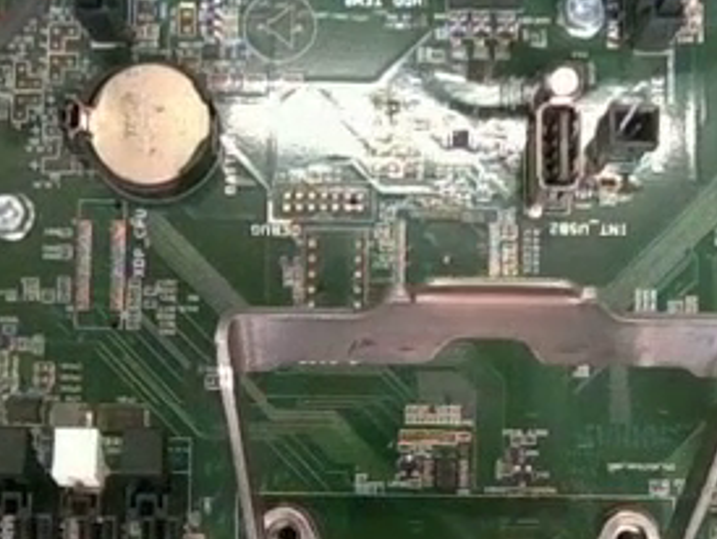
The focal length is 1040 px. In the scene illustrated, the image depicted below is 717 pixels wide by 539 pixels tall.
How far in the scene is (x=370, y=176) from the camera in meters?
0.176

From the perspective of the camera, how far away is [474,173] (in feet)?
0.575

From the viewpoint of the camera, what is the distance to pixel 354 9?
0.595 ft

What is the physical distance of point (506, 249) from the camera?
0.173 m

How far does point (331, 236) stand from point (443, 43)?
0.038 m

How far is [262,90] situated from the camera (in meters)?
0.179

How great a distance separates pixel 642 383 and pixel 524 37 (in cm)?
6.1

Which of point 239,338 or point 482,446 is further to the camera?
point 482,446

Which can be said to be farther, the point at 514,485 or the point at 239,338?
the point at 514,485

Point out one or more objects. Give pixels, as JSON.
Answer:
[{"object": "cpu cover", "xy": [485, 330]}]

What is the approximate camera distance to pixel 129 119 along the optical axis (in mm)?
172

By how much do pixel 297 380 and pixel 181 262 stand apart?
0.027 metres

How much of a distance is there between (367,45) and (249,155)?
27 mm

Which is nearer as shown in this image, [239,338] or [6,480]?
[239,338]

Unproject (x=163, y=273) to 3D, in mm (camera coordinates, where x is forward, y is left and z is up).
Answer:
(173, 32, -1)

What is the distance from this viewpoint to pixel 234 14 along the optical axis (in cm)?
18.2

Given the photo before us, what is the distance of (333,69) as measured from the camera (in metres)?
0.179

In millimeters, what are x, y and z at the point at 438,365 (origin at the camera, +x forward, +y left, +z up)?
(169, -13, -16)
